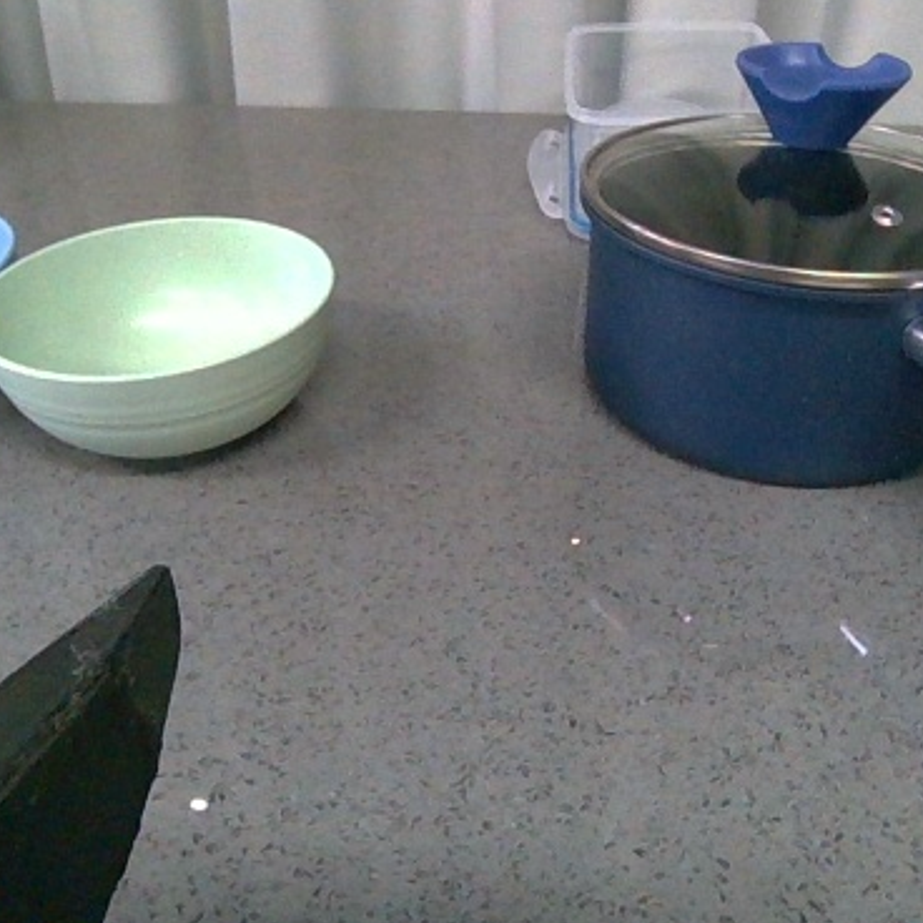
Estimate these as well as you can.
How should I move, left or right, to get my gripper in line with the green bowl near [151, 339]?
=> Pretty sure it's left.
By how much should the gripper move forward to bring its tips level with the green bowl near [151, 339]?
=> Approx. 31.4 cm.
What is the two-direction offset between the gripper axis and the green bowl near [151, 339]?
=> Move 16.0 cm left and 14.0 cm down.
